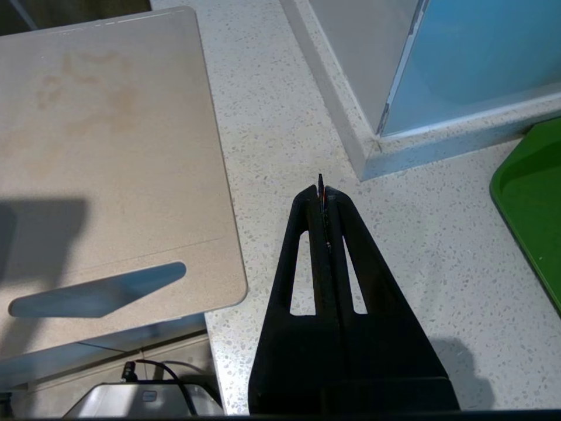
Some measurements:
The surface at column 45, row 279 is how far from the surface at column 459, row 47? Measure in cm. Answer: 37.7 cm
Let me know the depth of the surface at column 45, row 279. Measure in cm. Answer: 31.9 cm
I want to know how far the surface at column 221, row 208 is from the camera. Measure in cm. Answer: 34.8 cm
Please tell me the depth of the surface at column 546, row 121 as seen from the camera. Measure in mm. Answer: 358 mm
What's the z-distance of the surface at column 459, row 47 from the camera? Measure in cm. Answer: 26.5 cm
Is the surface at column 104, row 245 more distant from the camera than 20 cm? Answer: Yes
